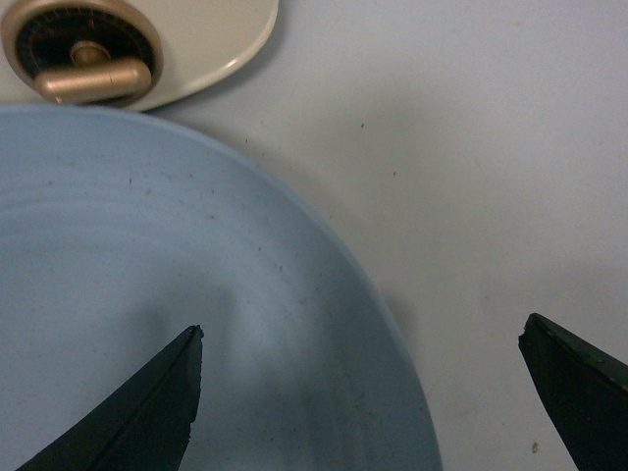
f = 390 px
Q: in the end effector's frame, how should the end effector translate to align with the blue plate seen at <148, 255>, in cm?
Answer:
left by 6.2 cm and up by 0.2 cm
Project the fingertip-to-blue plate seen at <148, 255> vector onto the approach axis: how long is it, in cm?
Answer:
around 3.1 cm
